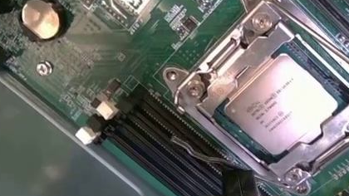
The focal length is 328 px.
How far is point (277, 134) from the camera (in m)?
0.163
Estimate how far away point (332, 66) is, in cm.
15.1
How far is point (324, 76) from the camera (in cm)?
15.3
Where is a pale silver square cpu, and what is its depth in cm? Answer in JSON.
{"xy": [285, 108], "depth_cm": 15.7}
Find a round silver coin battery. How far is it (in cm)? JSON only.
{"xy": [41, 17], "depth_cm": 16.0}
